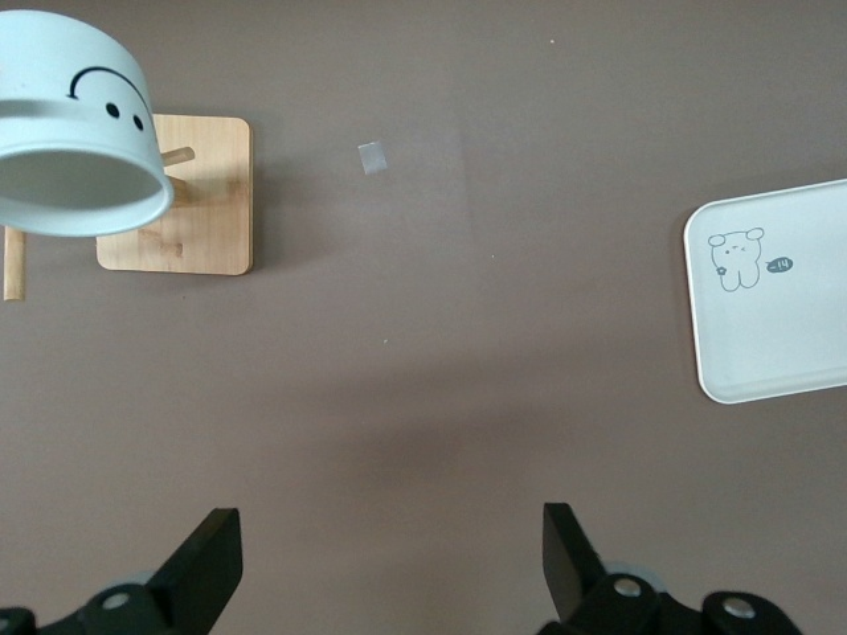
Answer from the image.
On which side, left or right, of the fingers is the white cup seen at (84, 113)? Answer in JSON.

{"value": "left"}

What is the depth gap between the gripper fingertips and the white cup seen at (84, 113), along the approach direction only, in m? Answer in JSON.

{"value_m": 0.104}

